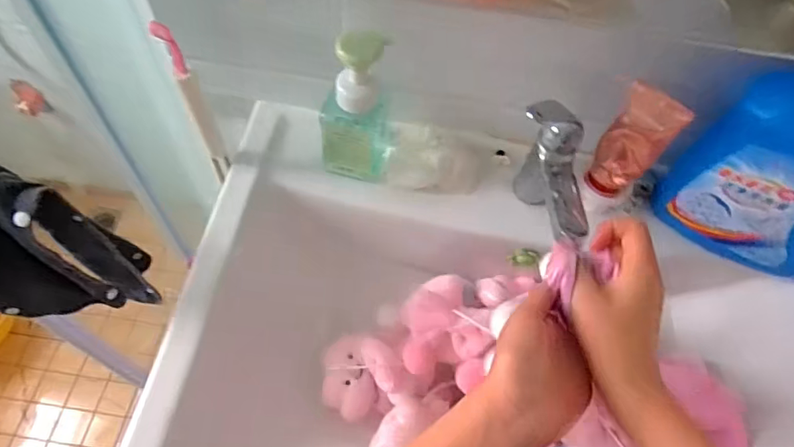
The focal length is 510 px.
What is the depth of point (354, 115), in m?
0.511
